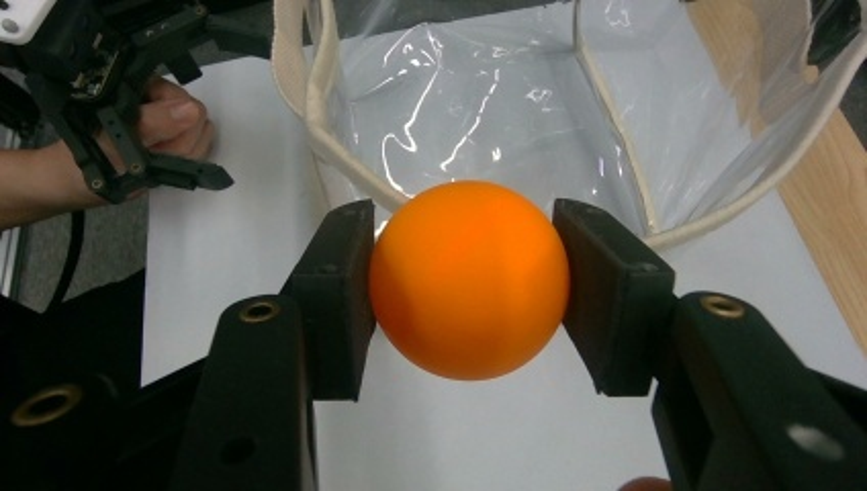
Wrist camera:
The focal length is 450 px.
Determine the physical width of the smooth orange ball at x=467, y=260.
4.1 cm
